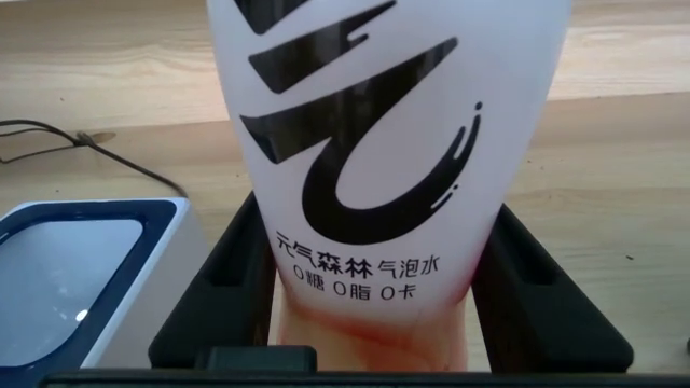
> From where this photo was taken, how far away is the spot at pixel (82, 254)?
~16.4 centimetres
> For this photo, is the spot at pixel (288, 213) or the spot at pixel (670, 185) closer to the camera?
The spot at pixel (288, 213)
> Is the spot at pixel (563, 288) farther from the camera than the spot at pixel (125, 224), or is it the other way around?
The spot at pixel (125, 224)
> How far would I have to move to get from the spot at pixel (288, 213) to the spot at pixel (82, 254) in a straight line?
~14.5 centimetres
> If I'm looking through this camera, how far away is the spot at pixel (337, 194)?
~6.6 centimetres
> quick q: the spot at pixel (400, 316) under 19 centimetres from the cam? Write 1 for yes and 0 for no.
1
